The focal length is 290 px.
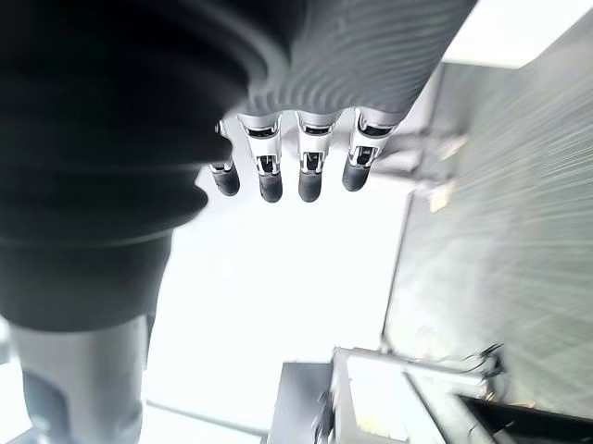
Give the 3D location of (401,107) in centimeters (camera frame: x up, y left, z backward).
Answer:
(3.6, -3.2, -8.0)

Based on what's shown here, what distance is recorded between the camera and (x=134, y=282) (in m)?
0.052

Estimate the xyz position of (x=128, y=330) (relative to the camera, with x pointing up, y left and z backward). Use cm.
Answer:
(-1.8, 3.0, -5.7)

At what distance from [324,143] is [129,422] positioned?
12.5cm

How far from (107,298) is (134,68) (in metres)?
0.037

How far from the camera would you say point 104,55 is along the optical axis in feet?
0.129

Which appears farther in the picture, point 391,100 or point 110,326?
point 391,100

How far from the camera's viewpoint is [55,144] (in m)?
0.041

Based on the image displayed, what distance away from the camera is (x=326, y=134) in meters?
0.131

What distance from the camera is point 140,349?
6.0 centimetres

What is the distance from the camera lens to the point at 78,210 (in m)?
0.043

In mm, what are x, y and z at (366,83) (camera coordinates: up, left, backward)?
(36, -19, -68)

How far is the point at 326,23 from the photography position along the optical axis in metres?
0.051

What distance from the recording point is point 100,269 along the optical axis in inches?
1.88

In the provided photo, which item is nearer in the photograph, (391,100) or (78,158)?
(78,158)

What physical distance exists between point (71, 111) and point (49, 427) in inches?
2.33

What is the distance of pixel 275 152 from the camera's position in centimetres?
14.3

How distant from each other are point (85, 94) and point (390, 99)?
0.217 feet

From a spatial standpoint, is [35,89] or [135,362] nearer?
[35,89]

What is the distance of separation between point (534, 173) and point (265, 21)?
118.0 cm
